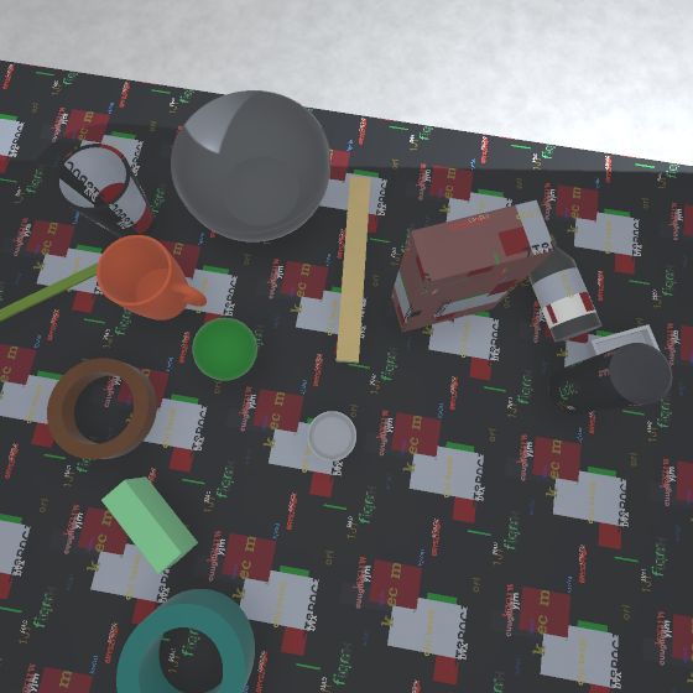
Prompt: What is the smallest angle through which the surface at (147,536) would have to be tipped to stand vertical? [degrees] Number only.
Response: 90

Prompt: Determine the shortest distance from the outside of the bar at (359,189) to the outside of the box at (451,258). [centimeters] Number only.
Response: 3.3

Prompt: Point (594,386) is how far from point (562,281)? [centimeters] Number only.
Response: 13.0

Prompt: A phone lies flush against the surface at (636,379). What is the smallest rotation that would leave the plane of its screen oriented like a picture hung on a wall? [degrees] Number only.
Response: 90

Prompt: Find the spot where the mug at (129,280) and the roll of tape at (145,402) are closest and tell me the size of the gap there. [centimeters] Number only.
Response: 5.4

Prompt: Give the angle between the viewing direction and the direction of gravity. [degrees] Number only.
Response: 12

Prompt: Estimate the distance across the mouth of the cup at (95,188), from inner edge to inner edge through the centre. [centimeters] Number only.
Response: 6.7

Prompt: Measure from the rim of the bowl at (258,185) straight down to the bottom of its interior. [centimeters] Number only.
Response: 6.4

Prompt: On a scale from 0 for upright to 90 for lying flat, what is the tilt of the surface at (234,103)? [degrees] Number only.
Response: 6

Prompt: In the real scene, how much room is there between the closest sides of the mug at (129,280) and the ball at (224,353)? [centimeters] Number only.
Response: 2.1

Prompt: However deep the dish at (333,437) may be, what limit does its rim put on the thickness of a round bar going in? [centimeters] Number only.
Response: 4.9

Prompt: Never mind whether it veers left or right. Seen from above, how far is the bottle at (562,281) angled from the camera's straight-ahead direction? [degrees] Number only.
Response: 18

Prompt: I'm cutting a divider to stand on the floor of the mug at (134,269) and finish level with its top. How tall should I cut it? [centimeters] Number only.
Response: 7.2

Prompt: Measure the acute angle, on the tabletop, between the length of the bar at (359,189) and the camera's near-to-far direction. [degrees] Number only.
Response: 3

